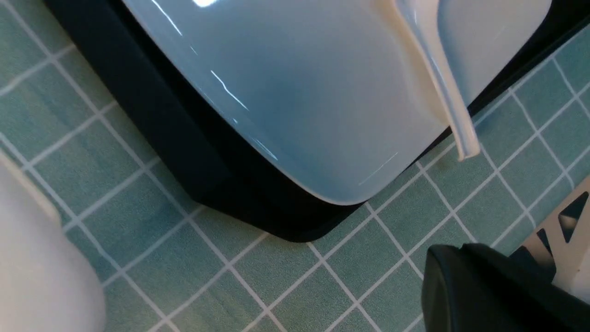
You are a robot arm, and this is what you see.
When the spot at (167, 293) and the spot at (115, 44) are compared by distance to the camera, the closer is the spot at (115, 44).
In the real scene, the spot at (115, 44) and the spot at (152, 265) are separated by 12.4 centimetres, point to point.
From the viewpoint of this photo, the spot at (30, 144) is 22.8 centimetres away.
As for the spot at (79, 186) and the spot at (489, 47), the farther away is the spot at (489, 47).
